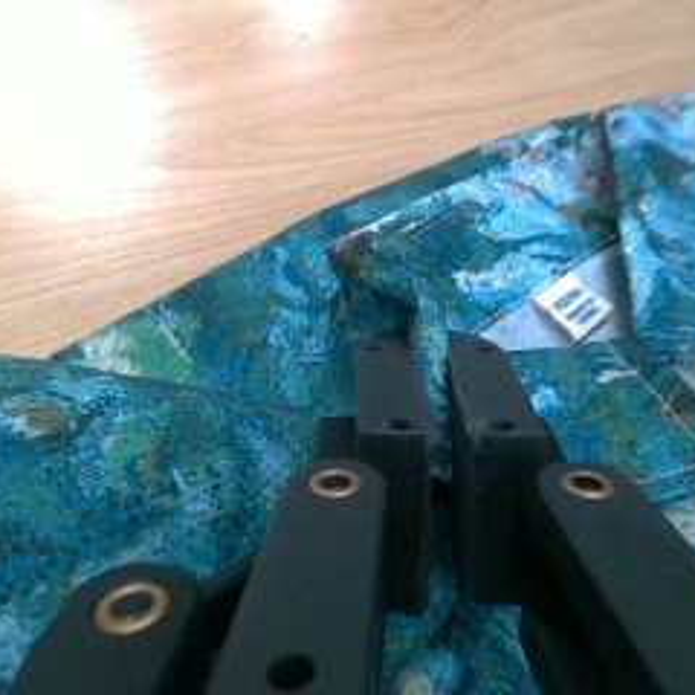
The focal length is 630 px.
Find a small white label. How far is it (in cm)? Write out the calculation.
Location: (577, 311)
Opposite edges: (552, 285), (597, 326)
Apparent size = √((597 − 552)² + (326 − 285)²) = 61 px
Physical size ≈ 1.6 cm
Distance from the camera = focal length × physical size / apparent size = 630 × 1.6 / 61 = 16.5 cm
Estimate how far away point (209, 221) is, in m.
0.178
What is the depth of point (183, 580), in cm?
6.2
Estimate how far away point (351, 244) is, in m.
0.147
